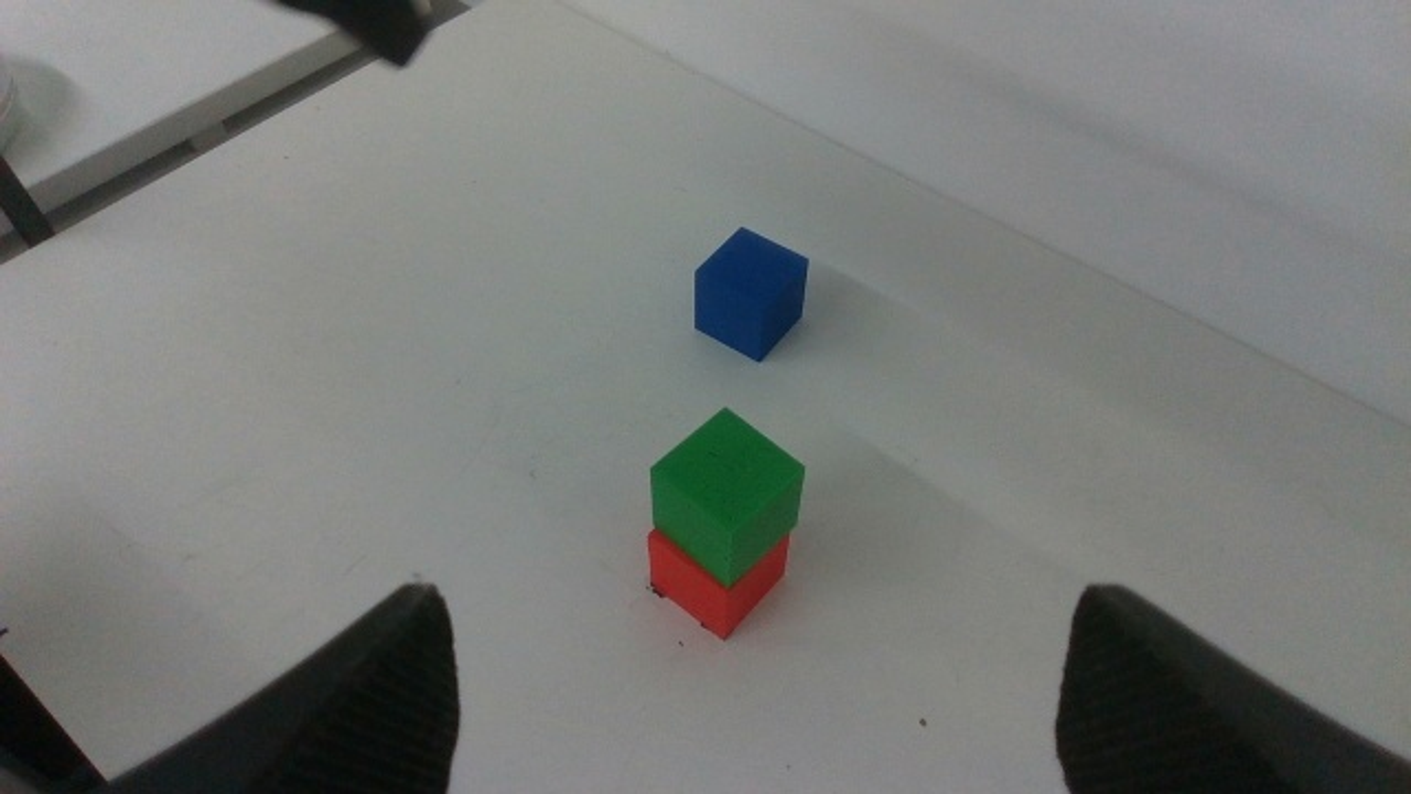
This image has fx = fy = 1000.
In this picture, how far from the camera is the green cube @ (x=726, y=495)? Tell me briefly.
It's about 43.0 centimetres away.
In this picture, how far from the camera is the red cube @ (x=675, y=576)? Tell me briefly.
That's 49.0 centimetres.
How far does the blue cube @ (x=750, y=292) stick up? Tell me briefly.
I'd say 5.1 centimetres.
